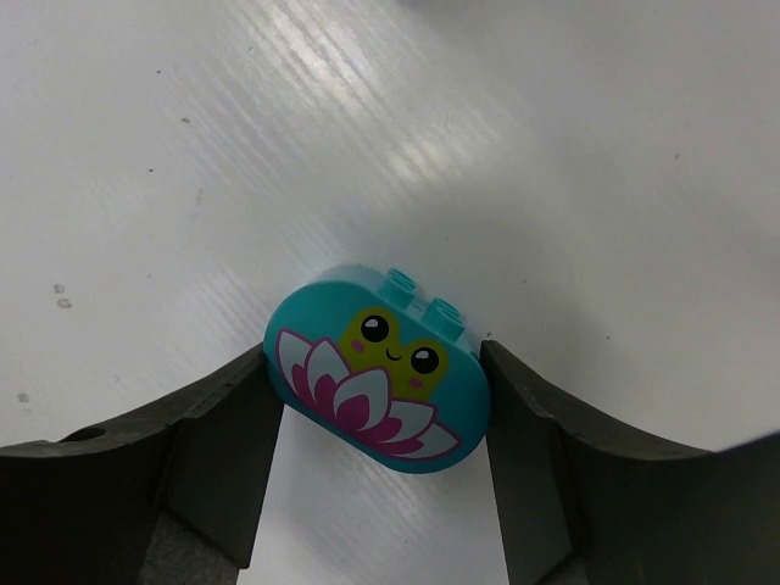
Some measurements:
### Let's figure out how wide the small teal lego at (374, 360) is. A rough figure will do. Tell me briefly.
Probably around 0.04 m.

### Can you estimate how long the small teal lego at (374, 360) is? A rough figure will do. Tell me briefly.
around 0.06 m

### Tell me how far into the scene the small teal lego at (374, 360) sits, measured from the camera. A rough figure will do. Tell me briefly.
It's 0.12 m away.

